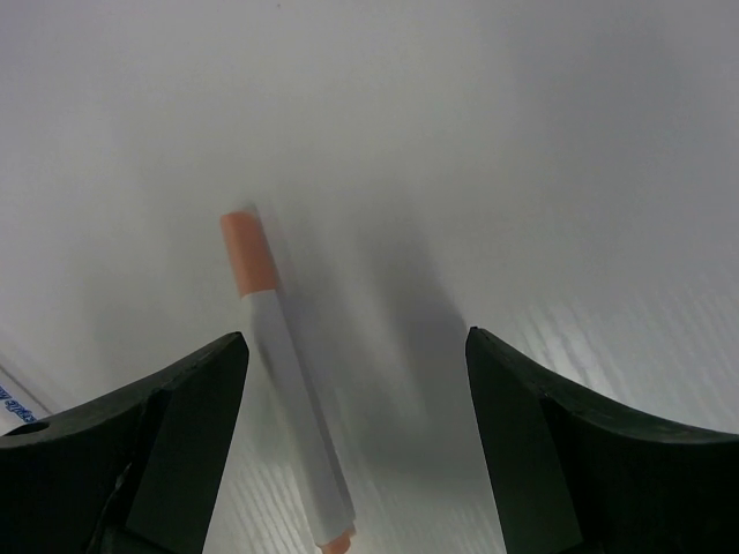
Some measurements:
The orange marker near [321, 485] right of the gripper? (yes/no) No.
